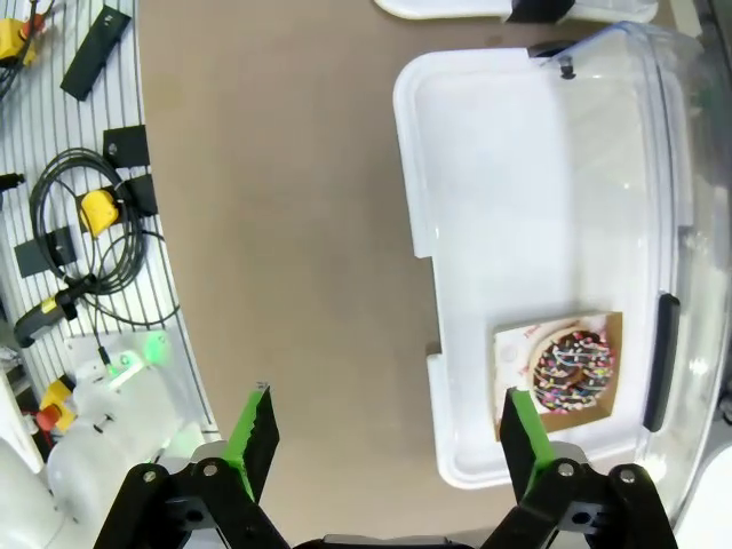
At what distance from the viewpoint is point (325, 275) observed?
0.403 m

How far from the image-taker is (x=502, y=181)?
360 millimetres

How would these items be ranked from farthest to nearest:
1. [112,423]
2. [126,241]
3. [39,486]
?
[126,241] → [112,423] → [39,486]

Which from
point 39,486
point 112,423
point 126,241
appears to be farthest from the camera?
point 126,241

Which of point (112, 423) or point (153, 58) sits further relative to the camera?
point (112, 423)

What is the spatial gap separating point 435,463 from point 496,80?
1.376ft

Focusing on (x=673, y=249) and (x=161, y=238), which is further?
(x=161, y=238)

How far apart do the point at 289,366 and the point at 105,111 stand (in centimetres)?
47.0

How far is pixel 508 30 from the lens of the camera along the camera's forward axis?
0.327 m

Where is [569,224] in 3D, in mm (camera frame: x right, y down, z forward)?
(197, -59, 369)

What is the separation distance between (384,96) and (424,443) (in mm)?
371

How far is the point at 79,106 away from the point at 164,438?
21.20 inches

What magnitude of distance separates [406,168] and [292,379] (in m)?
0.249

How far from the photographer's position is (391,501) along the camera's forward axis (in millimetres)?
481

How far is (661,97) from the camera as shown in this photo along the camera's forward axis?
0.325m

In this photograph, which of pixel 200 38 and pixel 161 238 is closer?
pixel 200 38

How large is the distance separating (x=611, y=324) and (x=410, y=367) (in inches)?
8.47

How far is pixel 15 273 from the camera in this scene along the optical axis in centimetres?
56.5

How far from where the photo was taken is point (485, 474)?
435 mm

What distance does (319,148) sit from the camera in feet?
1.213

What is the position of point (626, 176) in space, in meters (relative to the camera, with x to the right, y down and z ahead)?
(0.262, -0.110, 0.353)

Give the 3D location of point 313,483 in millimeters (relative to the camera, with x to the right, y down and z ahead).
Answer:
(-65, 248, 478)

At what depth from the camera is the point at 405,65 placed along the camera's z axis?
34.4 cm
